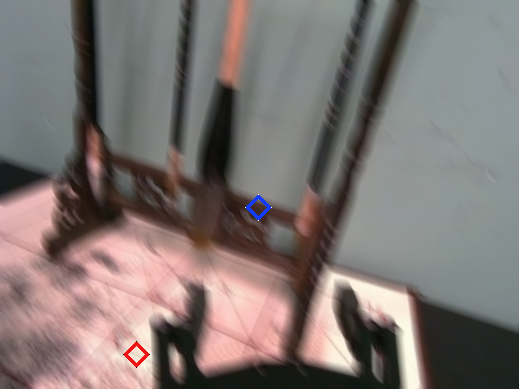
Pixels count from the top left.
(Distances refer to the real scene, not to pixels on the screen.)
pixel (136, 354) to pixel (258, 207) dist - 15.0 cm
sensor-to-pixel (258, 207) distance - 27.7 cm
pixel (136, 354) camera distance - 24.3 cm
